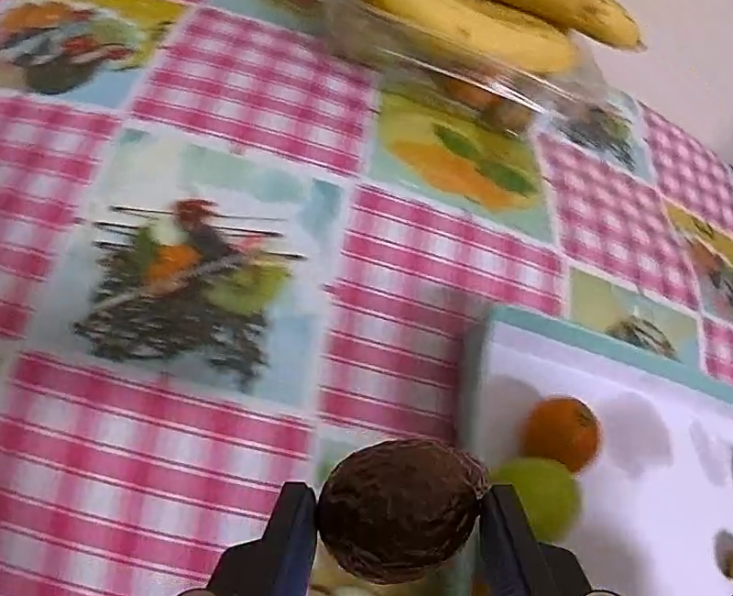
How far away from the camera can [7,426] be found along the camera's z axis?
0.177 m

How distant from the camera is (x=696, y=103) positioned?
46.8cm

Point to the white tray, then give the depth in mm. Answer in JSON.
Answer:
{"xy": [676, 429], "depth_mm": 289}

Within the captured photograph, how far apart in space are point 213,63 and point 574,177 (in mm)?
245

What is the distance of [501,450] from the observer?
0.793ft

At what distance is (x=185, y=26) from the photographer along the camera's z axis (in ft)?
1.008

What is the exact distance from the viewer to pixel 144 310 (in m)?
0.220

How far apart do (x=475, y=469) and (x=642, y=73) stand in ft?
1.578

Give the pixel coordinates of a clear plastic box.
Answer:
[456, 71]

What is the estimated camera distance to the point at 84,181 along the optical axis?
0.776 feet

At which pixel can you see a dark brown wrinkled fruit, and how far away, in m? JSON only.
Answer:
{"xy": [401, 509], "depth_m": 0.109}

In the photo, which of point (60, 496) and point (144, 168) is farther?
point (144, 168)

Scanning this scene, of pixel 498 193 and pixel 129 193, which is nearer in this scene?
pixel 129 193

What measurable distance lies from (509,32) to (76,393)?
0.301 meters

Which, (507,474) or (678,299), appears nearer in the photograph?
(507,474)

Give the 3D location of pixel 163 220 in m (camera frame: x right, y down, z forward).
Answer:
(-0.092, -0.036, 0.242)

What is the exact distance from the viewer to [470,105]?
343mm

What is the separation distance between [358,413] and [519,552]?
0.500ft

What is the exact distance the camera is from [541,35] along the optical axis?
1.045ft

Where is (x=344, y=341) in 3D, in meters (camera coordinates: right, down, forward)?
(-0.010, 0.019, 0.245)
